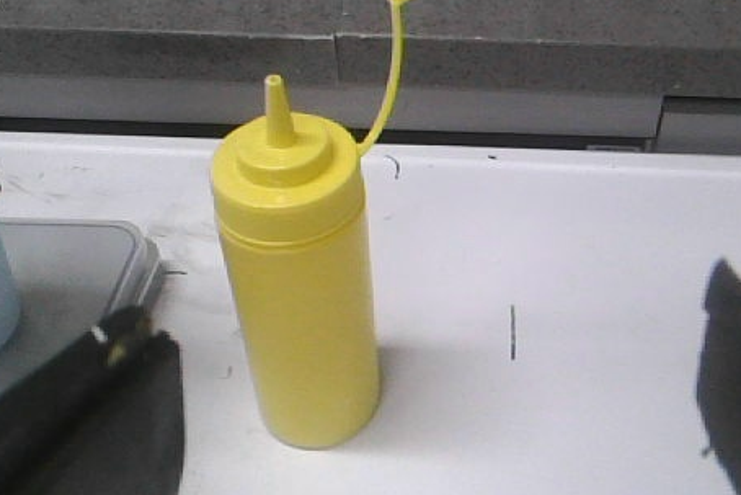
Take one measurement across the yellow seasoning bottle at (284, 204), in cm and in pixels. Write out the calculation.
Real span ≈ 6.0 cm
Opposite edges: (214, 197), (364, 212)
Apparent span = √((364 − 214)² + (212 − 197)²) = 151 px
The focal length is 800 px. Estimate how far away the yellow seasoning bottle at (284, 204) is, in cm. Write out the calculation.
Depth = focal length × real span ÷ apparent span = 800 × 6.0 ÷ 151 = 31.8 cm
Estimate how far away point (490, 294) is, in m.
0.48
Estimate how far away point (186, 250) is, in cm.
50.7
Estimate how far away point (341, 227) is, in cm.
31.8
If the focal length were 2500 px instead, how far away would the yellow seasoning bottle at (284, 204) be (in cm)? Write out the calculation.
Depth = focal length × real span ÷ apparent span = 2500 × 6.0 ÷ 151 = 99.3 cm
